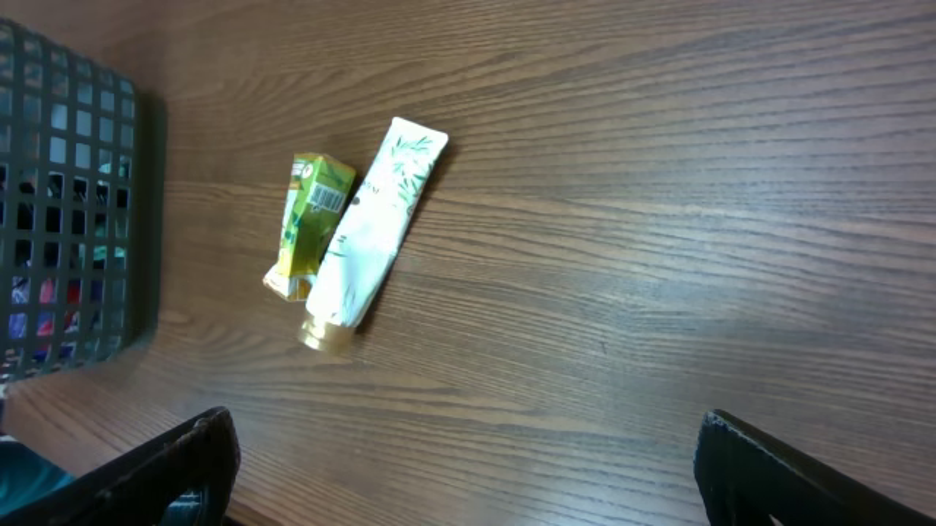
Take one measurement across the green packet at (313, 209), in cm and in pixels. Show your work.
Physical size ~ 13.3 cm
Edges: (291, 299), (327, 155)
Apparent size = sqrt((327 - 291)**2 + (299 - 155)**2) = 148 px
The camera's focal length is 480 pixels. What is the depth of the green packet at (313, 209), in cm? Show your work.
Depth = focal length * physical size / apparent size = 480 * 13.3 / 148 = 43.1 cm
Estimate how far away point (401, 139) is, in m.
0.408
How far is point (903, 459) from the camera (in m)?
0.267
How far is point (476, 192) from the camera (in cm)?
40.1
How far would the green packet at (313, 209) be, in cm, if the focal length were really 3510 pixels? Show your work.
Depth = focal length * physical size / apparent size = 3510 * 13.3 / 148 = 315.4 cm
